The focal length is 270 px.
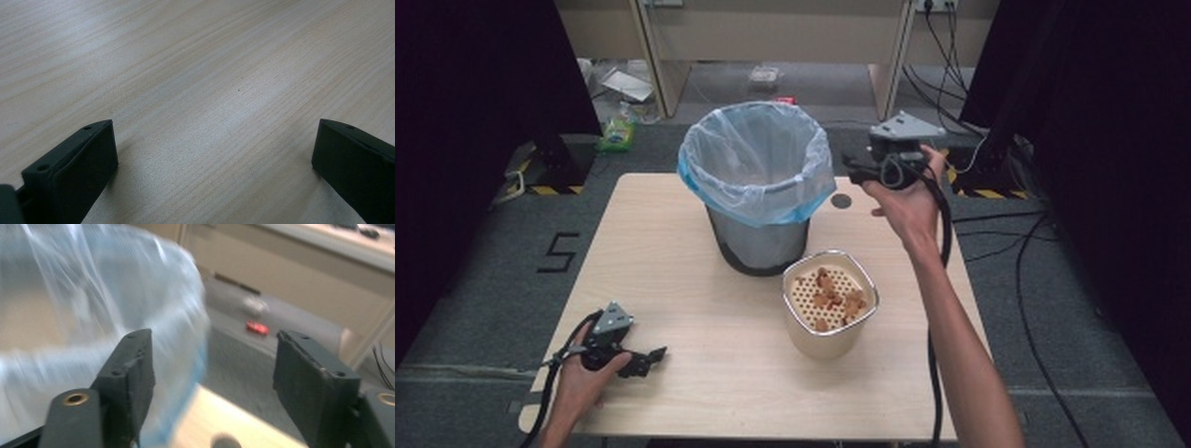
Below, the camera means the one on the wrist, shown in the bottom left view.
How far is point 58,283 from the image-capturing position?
1.054ft

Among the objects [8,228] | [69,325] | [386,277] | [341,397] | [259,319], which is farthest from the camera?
[259,319]

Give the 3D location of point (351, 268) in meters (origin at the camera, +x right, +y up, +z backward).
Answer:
(0.698, 0.306, -1.237)

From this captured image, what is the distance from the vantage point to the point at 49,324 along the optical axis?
344mm

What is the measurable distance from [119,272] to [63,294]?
0.083m

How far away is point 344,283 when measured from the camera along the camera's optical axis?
1.285 metres

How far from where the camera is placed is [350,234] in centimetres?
126.3

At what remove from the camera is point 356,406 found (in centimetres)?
7.1

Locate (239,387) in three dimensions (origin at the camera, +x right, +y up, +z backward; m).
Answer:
(0.203, -0.249, -1.333)

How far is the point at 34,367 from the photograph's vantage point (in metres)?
0.124

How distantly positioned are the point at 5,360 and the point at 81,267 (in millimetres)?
215

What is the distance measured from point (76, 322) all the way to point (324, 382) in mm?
327

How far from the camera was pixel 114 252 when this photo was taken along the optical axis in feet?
0.984

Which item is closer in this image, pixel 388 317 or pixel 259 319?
pixel 388 317

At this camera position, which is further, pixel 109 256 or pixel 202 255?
pixel 202 255

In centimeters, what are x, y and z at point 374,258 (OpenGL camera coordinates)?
(75.0, 33.0, -116.2)

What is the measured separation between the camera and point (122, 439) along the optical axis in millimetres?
75

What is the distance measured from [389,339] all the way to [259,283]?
675 millimetres

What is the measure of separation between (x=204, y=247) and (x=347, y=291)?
777 millimetres

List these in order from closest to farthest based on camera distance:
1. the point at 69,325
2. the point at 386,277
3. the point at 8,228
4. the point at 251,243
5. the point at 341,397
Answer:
the point at 341,397 < the point at 8,228 < the point at 69,325 < the point at 386,277 < the point at 251,243

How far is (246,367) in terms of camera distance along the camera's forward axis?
4.768 feet

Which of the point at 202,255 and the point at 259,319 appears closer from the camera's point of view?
the point at 202,255

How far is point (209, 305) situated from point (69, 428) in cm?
179.4
